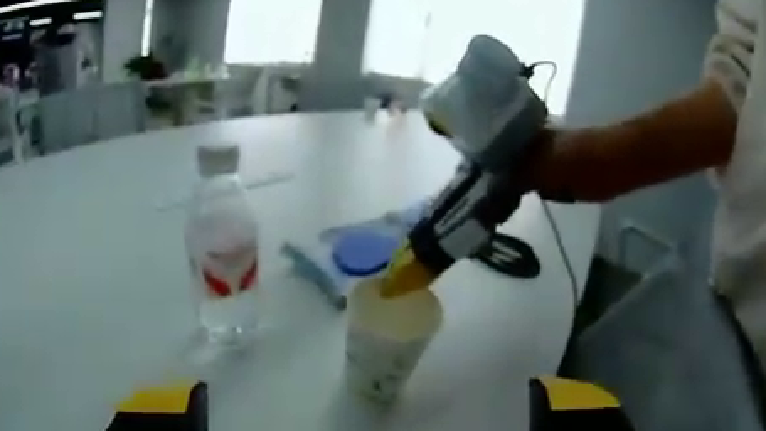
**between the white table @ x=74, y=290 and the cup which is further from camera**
white table

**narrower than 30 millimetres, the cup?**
No.

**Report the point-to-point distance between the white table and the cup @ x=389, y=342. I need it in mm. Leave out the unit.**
359

